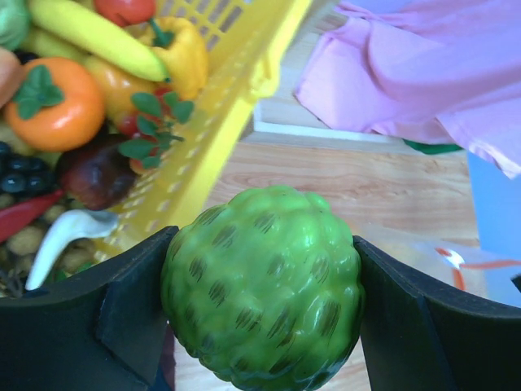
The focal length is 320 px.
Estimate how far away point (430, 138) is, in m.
0.52
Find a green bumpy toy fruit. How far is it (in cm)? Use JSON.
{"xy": [262, 287], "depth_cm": 9.6}
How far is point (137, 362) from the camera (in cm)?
9.4
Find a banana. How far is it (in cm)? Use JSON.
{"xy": [98, 37], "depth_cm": 29.2}
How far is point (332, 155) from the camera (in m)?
0.57
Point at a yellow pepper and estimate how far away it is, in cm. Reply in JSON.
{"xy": [186, 55], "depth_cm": 33.7}
